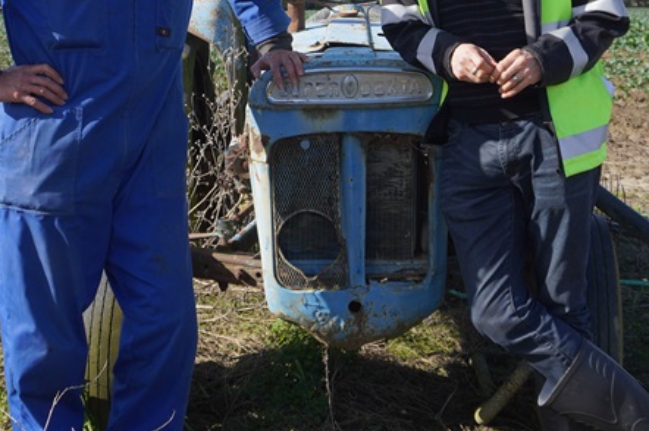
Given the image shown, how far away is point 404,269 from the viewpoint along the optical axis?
3579 mm

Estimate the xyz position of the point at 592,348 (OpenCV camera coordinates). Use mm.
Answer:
(805, 396, 3165)

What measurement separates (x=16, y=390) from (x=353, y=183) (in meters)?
1.23

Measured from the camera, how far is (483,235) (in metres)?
3.19

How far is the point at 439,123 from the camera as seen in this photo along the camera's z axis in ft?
11.0

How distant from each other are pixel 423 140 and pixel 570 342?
0.82 meters

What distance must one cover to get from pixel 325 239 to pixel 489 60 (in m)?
0.91

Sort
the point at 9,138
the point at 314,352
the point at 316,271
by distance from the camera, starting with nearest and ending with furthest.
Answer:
1. the point at 9,138
2. the point at 316,271
3. the point at 314,352

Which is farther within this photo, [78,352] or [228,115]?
[228,115]

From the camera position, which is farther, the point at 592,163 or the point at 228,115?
the point at 228,115

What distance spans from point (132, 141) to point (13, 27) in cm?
49

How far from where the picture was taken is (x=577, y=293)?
10.5 ft

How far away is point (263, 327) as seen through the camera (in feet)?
15.0

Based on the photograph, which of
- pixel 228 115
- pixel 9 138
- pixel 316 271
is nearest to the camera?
pixel 9 138

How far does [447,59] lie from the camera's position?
3.10 meters

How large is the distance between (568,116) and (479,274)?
0.55 meters

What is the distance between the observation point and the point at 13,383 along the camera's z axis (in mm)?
3144

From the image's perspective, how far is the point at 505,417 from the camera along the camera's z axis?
3945 millimetres

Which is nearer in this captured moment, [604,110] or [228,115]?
[604,110]

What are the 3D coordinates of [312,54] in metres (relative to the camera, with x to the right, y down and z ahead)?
(-0.04, -0.58, 3.71)

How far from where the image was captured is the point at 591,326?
11.5 feet

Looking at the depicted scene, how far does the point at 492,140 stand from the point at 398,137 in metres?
0.47

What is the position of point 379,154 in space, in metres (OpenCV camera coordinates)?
(0.19, -0.21, 3.60)
